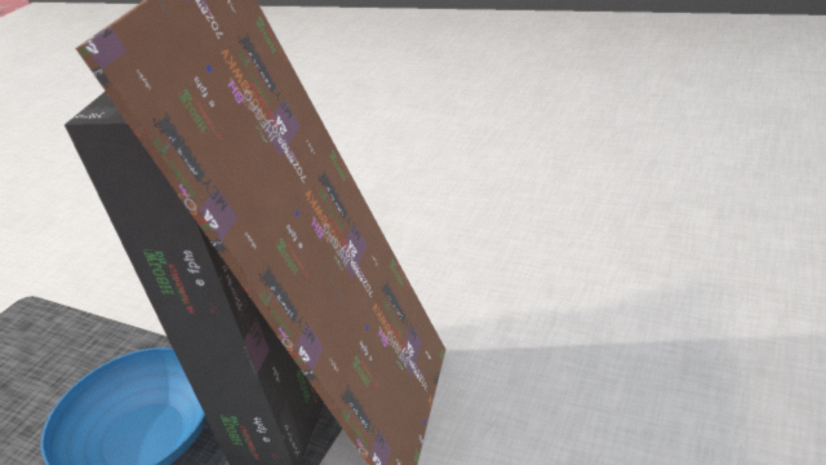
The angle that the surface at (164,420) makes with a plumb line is 90 deg.
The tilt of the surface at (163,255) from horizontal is 90 deg.
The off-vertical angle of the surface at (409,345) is 16 deg.
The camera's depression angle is 36 deg.
